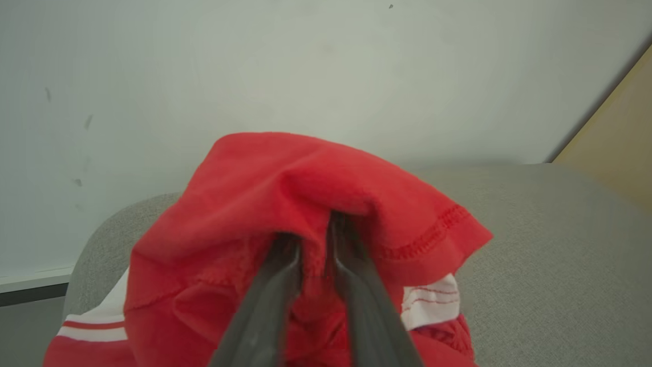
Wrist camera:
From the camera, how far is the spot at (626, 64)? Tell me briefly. Close to 58.7 cm.
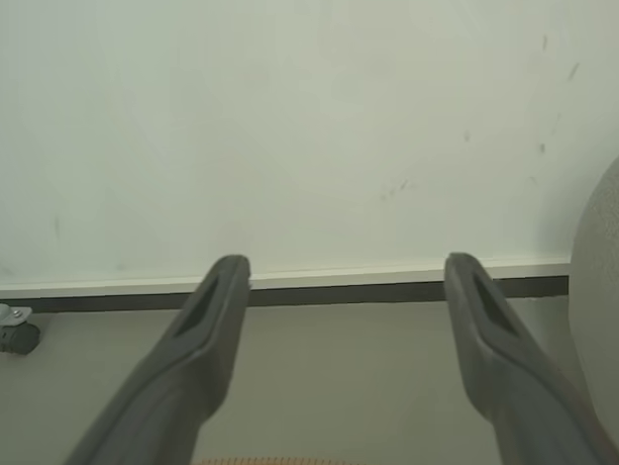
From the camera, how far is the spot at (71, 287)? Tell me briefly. Close to 91.7 cm.
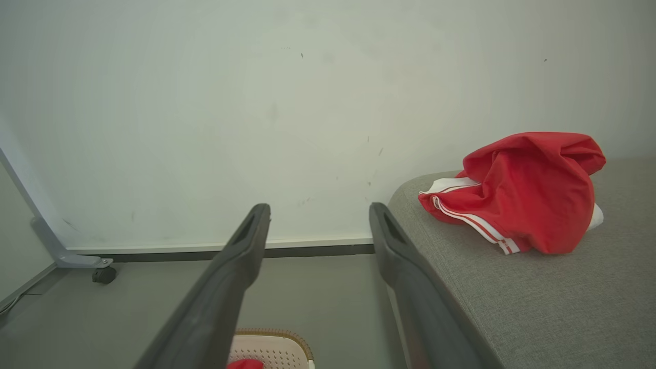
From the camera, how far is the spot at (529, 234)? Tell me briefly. Close to 26.4 cm.
